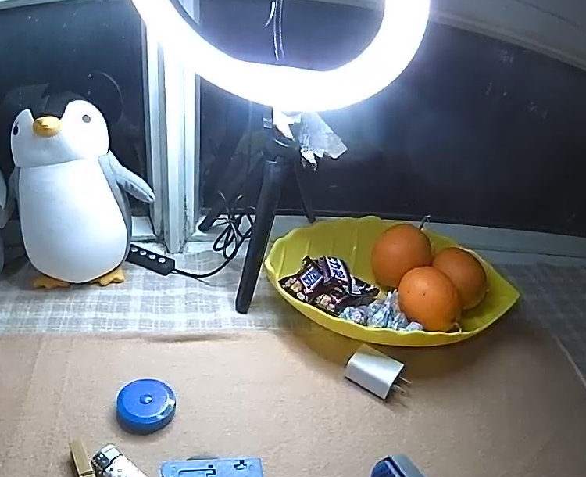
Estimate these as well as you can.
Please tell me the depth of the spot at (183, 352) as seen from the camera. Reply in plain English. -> Somewhere near 0.443m.
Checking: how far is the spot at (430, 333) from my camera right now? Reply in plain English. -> 0.441m from the camera.
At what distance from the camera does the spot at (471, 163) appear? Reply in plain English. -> Close to 0.679m.
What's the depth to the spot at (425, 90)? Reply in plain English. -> It's roughly 0.609m from the lens.
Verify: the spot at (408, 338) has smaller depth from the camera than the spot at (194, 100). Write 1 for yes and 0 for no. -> 1
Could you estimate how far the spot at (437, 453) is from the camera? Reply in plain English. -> I'd say 0.383m.
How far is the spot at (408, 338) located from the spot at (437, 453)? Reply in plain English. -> They're about 0.110m apart.
